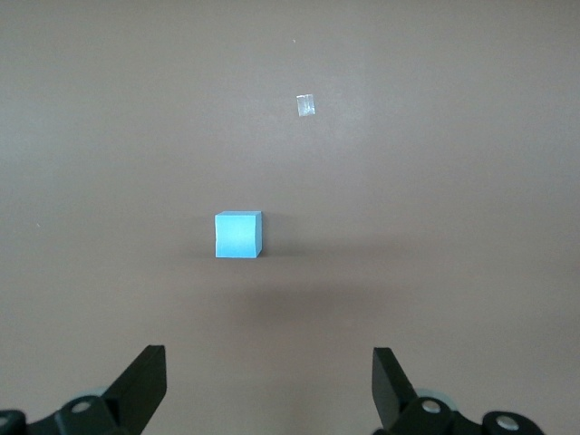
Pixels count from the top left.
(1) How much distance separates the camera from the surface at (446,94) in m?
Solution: Approximately 0.505 metres.
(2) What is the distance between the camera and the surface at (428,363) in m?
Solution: It's roughly 0.569 metres from the lens.
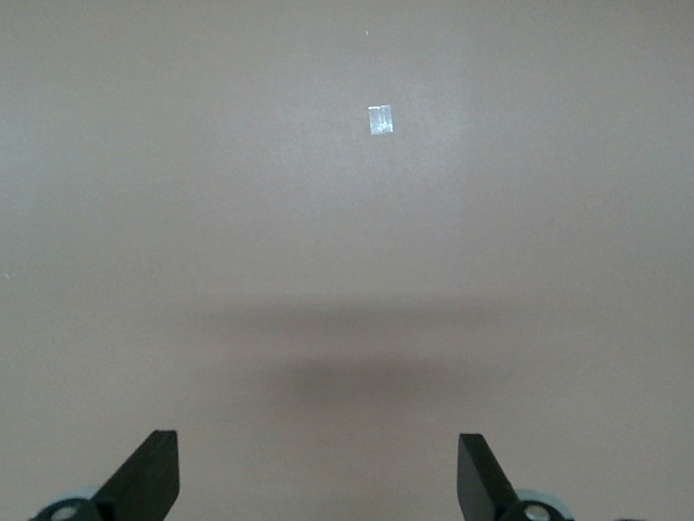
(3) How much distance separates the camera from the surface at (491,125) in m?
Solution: Approximately 0.508 metres.
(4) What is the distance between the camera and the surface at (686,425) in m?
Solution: It's roughly 0.540 metres from the lens.
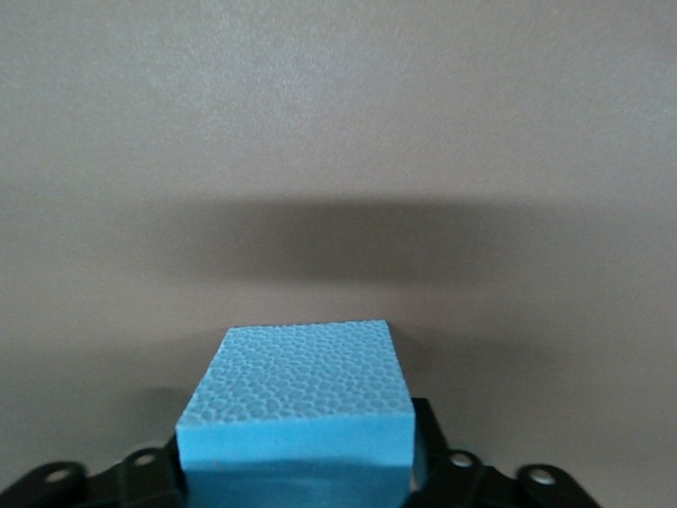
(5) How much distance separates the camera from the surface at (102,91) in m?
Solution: Approximately 0.124 metres.
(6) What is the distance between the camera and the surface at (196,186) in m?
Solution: It's roughly 0.135 metres from the lens.
